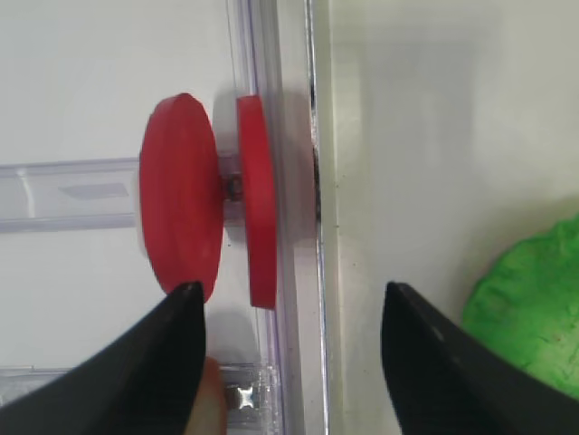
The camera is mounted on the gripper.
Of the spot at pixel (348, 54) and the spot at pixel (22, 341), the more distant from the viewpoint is the spot at pixel (22, 341).
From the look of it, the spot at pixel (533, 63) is 19.8 centimeters from the camera.
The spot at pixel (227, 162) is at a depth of 21.4 centimeters.
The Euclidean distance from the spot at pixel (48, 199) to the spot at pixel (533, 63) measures 23.9 centimeters.
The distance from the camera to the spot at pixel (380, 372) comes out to 23.7 centimeters.
